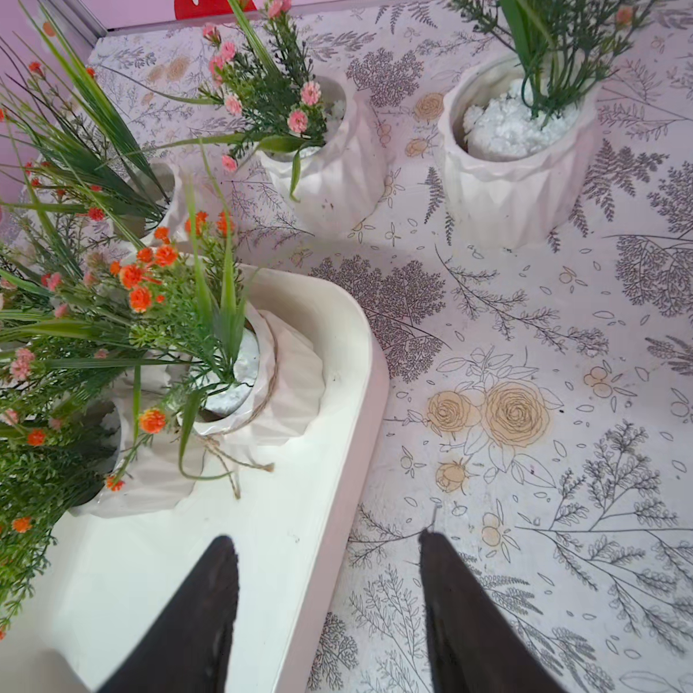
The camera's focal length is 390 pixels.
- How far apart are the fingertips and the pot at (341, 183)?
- roughly 26 centimeters
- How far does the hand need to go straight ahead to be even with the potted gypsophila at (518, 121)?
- roughly 21 centimeters
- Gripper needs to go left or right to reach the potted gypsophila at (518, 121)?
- right
